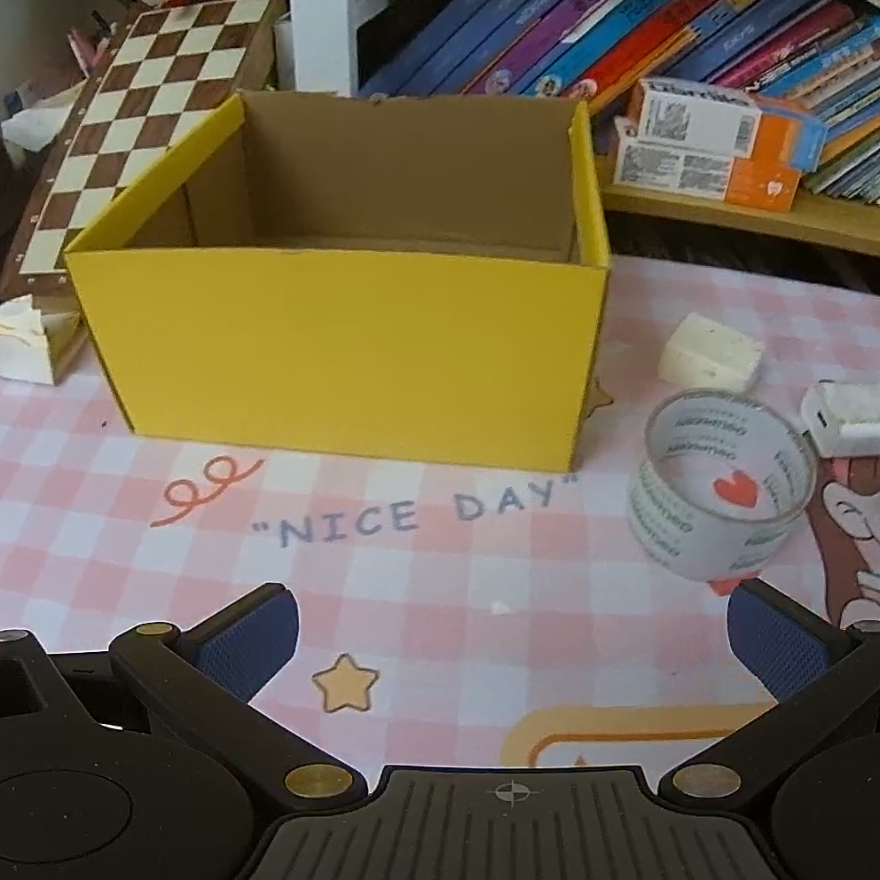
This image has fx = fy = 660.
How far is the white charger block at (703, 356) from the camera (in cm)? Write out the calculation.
True size: about 5.2 cm
Endpoints: (668, 341), (754, 377)
Size in the image = sqrt((754 - 668)^2 + (377 - 341)^2) = 93 px
Depth = focal length * true size / size in the image = 660 * 5.2 / 93 = 36.9 cm
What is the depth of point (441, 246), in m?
0.458
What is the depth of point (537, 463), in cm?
32.0
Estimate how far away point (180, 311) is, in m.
0.259
